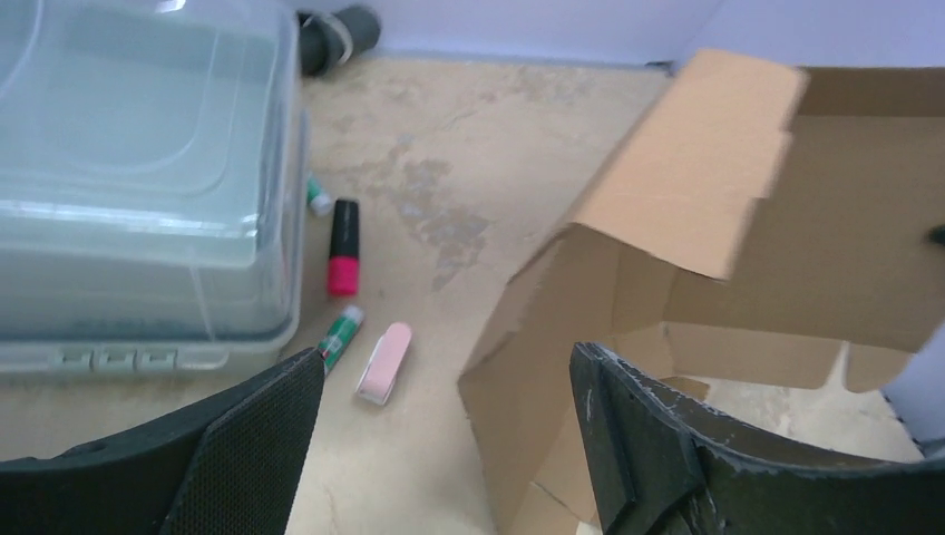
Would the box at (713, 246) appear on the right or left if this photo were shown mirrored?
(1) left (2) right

1

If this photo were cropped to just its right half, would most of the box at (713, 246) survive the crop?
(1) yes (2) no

1

